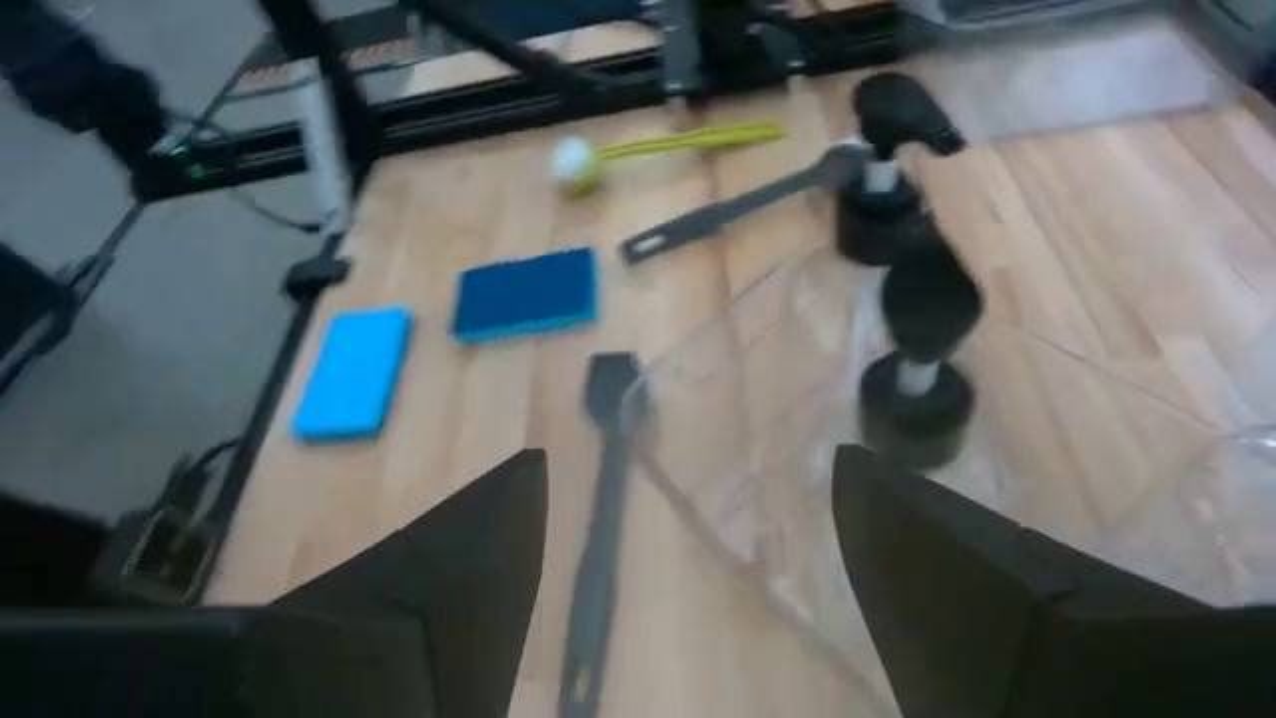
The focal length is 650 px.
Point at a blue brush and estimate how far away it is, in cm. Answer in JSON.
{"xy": [529, 296], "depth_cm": 46.8}
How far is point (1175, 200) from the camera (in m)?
0.415
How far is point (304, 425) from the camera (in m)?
0.435
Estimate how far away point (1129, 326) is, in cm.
36.9
